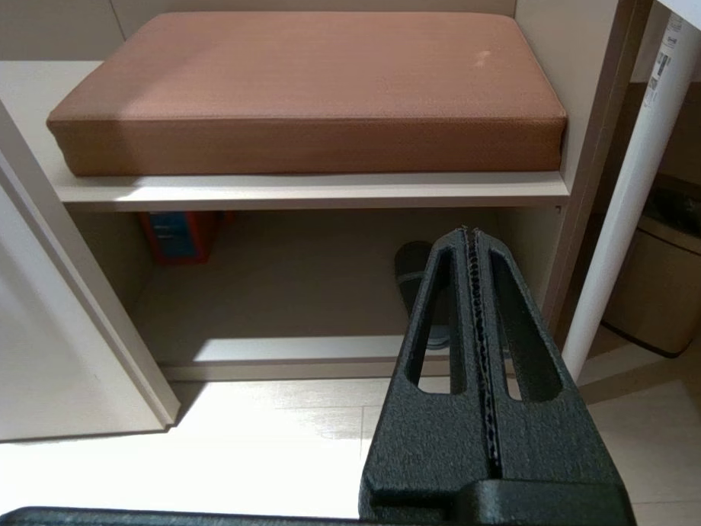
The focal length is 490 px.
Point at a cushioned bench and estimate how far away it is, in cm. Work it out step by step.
Position in the image: (312, 88)
Edges: (67, 95), (553, 90)
Apparent size = √((553 − 67)² + (95 − 90)²) = 486 px
Actual size ≈ 66.8 cm
Distance = focal length × actual size ÷ apparent size = 490 × 66.8 ÷ 486 = 67.3 cm
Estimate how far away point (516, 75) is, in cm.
73.1
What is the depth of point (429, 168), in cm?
69.3
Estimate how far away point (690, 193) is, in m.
0.885
